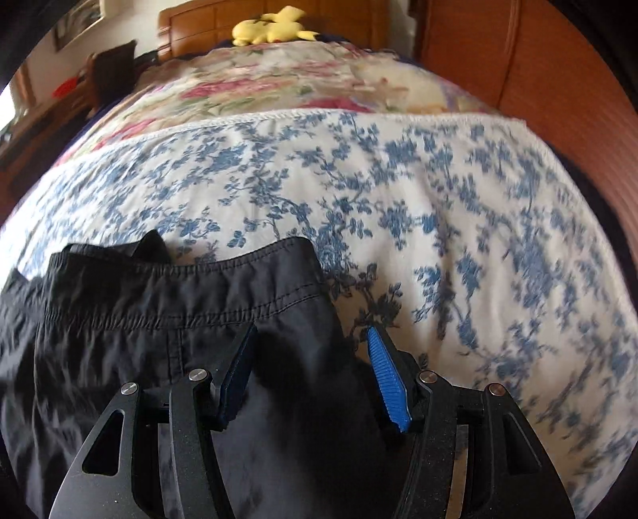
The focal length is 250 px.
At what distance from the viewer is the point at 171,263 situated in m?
0.191

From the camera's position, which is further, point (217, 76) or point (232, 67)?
point (232, 67)

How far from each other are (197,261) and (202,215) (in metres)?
0.057

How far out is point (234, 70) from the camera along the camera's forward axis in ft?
2.365

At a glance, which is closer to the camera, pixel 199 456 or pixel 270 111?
pixel 199 456

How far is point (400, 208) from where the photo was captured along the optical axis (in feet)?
0.719

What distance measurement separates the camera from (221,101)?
1.474 ft

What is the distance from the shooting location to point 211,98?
0.476 meters

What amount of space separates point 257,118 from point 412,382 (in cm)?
41.7

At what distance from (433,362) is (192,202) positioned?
0.266m

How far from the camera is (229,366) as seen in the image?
7.8 cm

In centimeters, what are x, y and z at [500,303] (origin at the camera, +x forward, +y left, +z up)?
(16.0, -15.7, -3.2)

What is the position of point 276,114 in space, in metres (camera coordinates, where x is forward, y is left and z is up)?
(0.355, 0.061, 0.253)

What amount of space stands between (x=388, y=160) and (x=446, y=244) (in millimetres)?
130

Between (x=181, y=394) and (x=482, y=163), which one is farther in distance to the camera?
(x=482, y=163)

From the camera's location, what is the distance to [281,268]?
0.480ft

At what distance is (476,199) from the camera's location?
0.221m

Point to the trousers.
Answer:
(180, 319)
